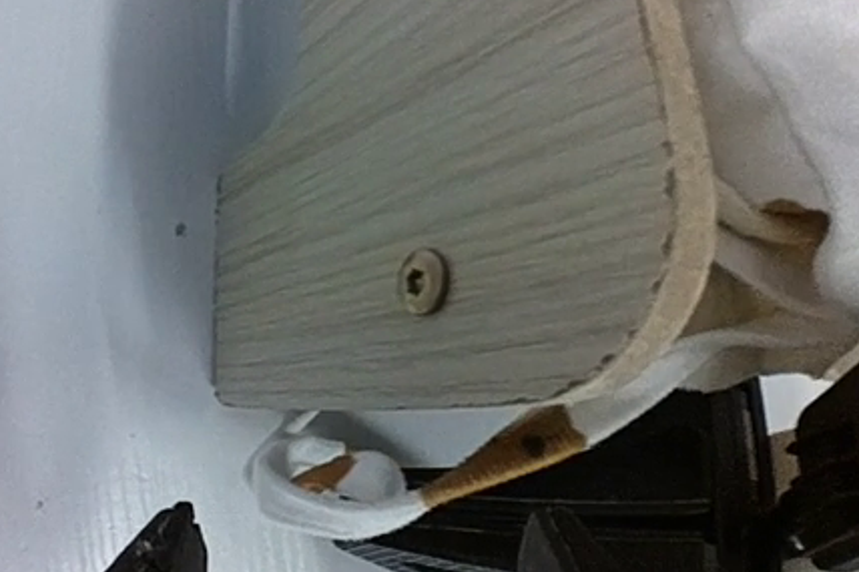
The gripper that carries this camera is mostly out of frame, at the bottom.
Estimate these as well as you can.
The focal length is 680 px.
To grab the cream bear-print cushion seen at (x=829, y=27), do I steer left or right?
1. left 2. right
2
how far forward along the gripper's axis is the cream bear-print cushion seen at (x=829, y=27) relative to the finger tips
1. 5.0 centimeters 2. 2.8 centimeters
1
